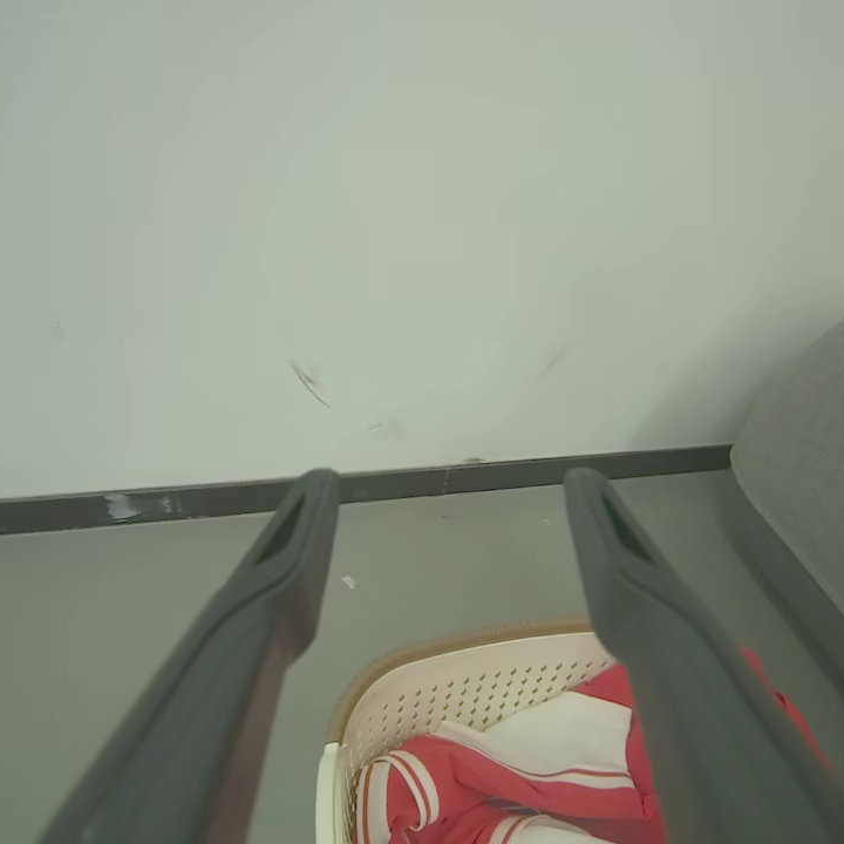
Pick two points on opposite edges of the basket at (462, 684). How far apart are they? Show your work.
Physical size ~ 18.3 cm
Edges: (316, 785), (555, 621)
Apparent size = sqrt((555 - 316)**2 + (785 - 621)**2) = 290 px
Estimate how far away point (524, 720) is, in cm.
45.2
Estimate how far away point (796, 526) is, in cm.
55.0
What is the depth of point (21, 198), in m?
0.406
